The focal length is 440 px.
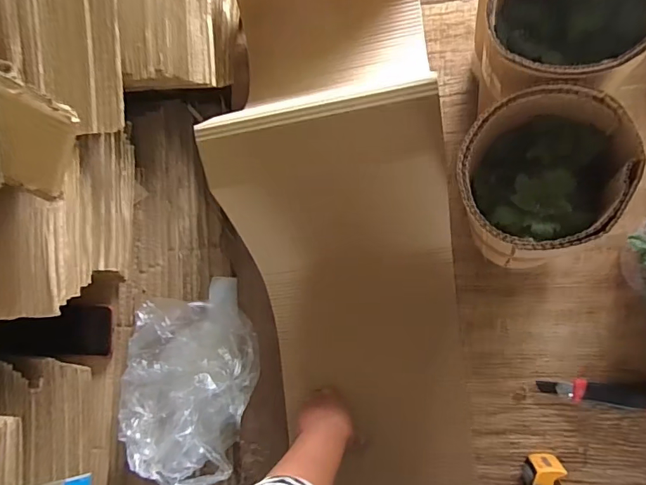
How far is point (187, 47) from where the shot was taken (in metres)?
0.67

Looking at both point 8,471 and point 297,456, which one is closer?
point 297,456

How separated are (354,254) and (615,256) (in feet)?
1.22

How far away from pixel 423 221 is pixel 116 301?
1.524 ft

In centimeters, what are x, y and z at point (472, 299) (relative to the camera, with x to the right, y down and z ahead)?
(22.6, 8.8, 63.6)

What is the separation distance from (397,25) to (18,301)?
657mm

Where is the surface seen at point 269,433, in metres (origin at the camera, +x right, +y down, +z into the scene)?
(-0.090, 0.327, 0.722)

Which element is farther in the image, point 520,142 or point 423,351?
point 423,351

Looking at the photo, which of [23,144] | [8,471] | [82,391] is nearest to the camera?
[23,144]

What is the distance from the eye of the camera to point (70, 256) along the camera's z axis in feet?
1.90

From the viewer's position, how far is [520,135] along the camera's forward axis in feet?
1.27

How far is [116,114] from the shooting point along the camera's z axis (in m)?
0.61

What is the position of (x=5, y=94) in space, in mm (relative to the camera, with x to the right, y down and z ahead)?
(-321, -146, 493)

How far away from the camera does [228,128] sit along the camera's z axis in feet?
1.81

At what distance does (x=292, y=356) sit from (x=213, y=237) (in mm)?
262

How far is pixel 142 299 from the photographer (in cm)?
70.7

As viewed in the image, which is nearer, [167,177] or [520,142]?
[520,142]

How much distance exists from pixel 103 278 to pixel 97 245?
50mm

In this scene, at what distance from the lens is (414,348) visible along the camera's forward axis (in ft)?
2.15

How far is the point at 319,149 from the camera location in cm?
58.5

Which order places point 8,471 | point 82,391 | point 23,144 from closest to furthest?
point 23,144 < point 8,471 < point 82,391

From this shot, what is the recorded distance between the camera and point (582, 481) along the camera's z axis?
0.58 meters

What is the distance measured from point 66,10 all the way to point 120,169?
0.622 feet
